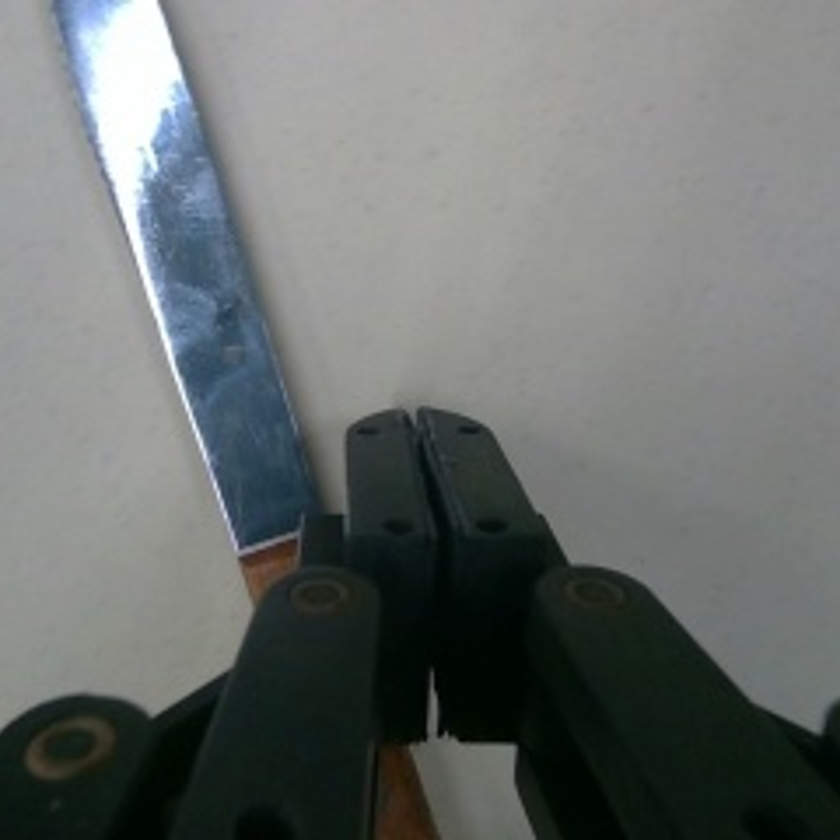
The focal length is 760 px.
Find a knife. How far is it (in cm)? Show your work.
Position in the image: (190, 278)
Endpoints: (152, 301), (247, 267)
Size in pixels = sqrt((247 - 152)^2 + (301 - 267)^2) = 101 px
Real size: about 1.6 cm
Depth = focal length * real size / size in pixels = 760 * 1.6 / 101 = 12.0 cm
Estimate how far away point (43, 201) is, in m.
0.118
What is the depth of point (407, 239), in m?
0.120
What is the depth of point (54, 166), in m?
0.117
